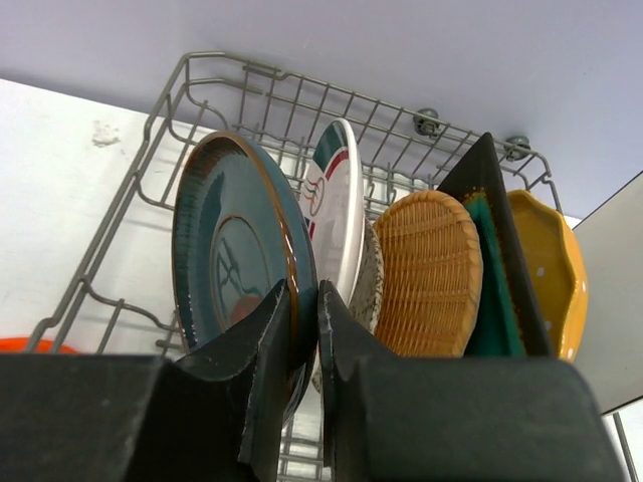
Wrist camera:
> the camera and point column 421, row 72 less than 23 centimetres apart? Reply YES or NO.
NO.
> How much distance separates the camera from point column 432, row 329?
Approximately 27.0 centimetres.
> Looking at this photo, what's the depth of point column 174, row 233?
23.4 centimetres, roughly.
> Need depth of point column 167, row 160 from the camera.
I'd estimate 43.1 centimetres.
